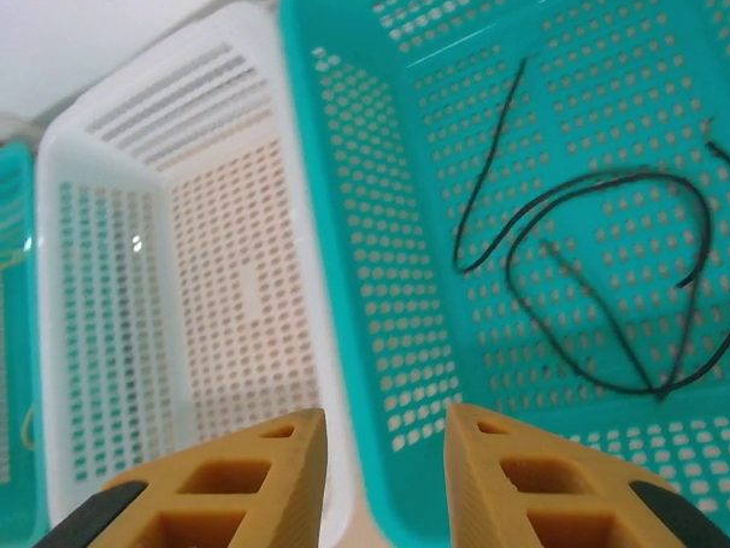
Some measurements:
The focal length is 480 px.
Q: Is the white basket @ column 186, row 325 within a radius of 8.5 inches around the gripper fingertips? True or false?
A: False.
Q: For a straight-on approach to the teal basket @ column 405, row 57, what lateral and vertical repositioning does the gripper need first (inches)? Use a full sentence.
A: Lining the jaws up with the teal basket @ column 405, row 57 requires a translation of 0.5 inches to the right and 1.8 inches up.
Q: The teal basket @ column 405, row 57 — how far ahead of the fingertips along the approach axis (inches)? Use a full sentence.
A: The approach depth from the fingertips to the teal basket @ column 405, row 57 is about 12.7 inches.
